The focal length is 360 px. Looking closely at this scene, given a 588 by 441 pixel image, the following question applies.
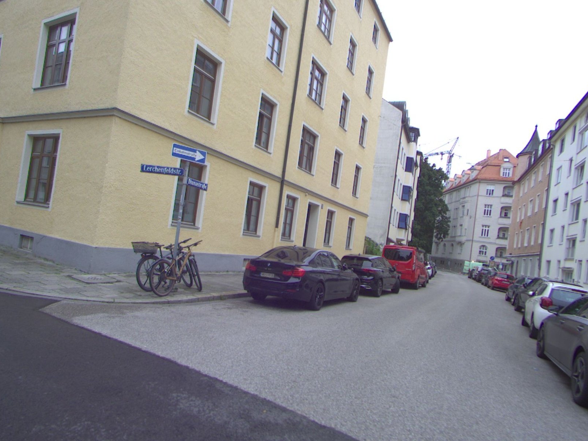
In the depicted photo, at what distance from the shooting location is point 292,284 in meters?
7.89

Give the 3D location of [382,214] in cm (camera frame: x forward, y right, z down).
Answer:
(3640, 879, -53)

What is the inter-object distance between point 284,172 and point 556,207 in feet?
101

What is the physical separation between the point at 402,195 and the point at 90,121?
3868 cm

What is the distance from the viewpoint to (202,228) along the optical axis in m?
11.8

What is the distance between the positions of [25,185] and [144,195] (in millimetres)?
4221

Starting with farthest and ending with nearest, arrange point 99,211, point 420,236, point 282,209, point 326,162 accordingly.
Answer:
point 420,236
point 326,162
point 282,209
point 99,211

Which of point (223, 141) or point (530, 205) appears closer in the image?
point (223, 141)

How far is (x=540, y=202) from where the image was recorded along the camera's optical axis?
3957cm

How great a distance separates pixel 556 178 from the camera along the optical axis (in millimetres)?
34526

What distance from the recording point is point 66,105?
9.84 meters

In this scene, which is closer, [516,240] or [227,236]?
[227,236]

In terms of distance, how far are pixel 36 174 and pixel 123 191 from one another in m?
4.08

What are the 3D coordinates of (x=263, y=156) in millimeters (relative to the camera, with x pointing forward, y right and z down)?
(14398, -1220, -2457)

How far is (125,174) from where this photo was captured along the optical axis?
30.1 ft

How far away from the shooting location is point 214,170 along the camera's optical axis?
12.0 metres

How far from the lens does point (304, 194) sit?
17.7 metres

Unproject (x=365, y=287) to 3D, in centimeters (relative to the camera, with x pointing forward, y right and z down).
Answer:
(1273, 248, 225)

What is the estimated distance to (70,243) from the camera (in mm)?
9019

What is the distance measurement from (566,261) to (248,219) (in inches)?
1085

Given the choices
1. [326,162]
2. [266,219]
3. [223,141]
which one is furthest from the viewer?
[326,162]

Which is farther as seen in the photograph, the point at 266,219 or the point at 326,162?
the point at 326,162

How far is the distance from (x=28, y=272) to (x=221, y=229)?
591cm
